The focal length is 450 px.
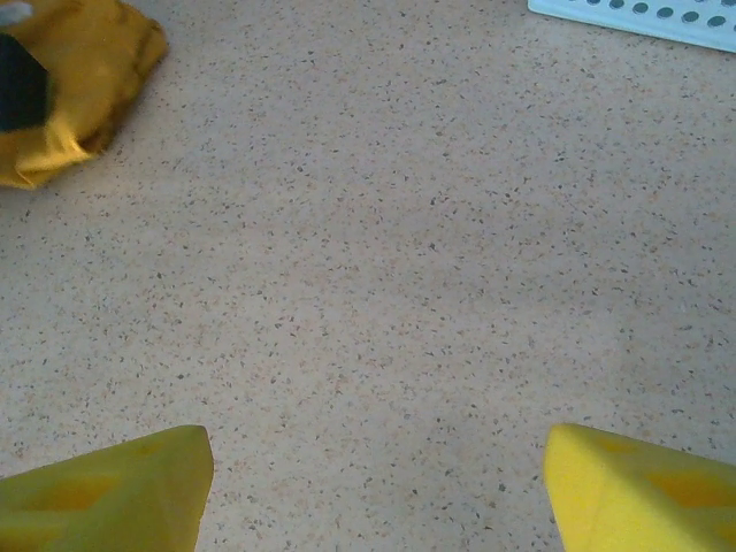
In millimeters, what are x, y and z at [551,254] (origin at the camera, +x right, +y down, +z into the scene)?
(110, -16, 273)

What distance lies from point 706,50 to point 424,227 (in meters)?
0.22

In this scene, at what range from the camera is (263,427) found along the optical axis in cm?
26.9

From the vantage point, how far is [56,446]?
0.937 ft

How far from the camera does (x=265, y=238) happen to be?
1.011 ft

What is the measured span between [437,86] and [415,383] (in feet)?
0.69

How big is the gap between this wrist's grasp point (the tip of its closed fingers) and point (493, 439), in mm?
176

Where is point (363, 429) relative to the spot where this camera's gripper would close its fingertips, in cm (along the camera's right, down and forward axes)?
(-0.5, 5.1, 16.6)

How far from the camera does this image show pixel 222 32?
1.231 feet

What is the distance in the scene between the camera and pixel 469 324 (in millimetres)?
268

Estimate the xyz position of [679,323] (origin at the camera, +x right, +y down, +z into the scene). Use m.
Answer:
(0.173, 0.024, 0.249)

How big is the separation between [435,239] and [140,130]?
25.3cm

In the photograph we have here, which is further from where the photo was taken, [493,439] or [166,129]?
[166,129]

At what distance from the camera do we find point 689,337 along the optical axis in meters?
0.25

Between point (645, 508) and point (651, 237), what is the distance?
25.0cm

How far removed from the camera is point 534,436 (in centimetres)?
24.4

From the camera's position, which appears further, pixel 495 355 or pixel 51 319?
pixel 51 319

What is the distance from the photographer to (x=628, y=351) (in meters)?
0.25

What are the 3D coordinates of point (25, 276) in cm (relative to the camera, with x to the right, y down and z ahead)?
(-25.6, -0.3, 33.1)

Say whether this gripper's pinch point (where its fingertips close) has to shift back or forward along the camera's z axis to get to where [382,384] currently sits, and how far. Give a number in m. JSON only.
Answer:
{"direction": "forward", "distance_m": 0.172}

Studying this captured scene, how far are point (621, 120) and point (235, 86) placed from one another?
11.14 inches

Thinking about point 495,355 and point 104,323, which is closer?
point 495,355

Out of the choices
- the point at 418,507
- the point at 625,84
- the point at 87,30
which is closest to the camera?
the point at 418,507

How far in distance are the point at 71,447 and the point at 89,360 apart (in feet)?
0.18

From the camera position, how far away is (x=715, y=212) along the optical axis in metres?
0.27

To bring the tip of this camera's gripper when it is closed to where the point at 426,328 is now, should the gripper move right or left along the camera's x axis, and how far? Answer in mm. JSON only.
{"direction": "right", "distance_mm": 32}

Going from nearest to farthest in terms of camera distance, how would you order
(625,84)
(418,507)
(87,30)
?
(418,507) → (625,84) → (87,30)
